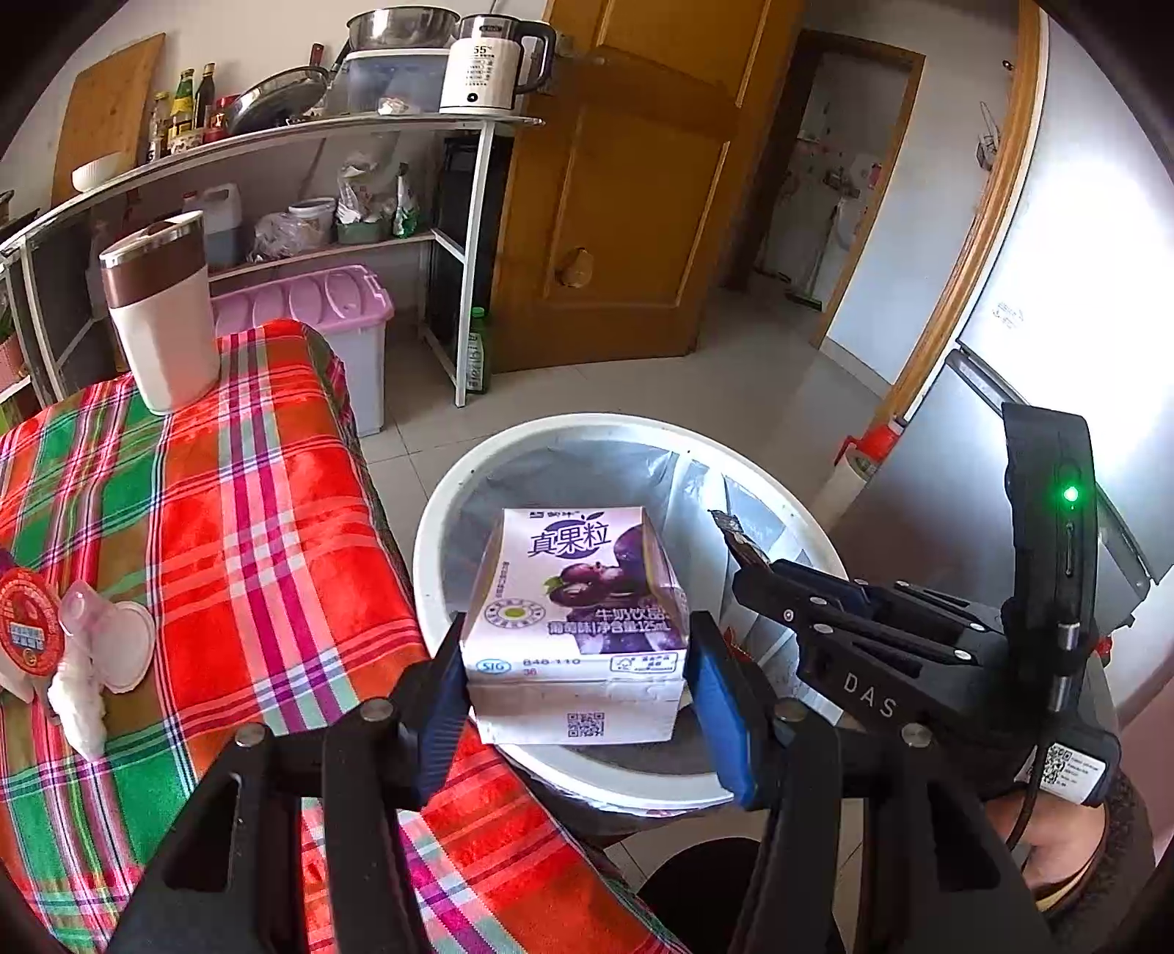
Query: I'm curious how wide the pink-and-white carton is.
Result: about 2.1 inches
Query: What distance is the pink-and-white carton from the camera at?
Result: about 3.9 inches
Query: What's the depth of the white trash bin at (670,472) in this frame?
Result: about 12.4 inches
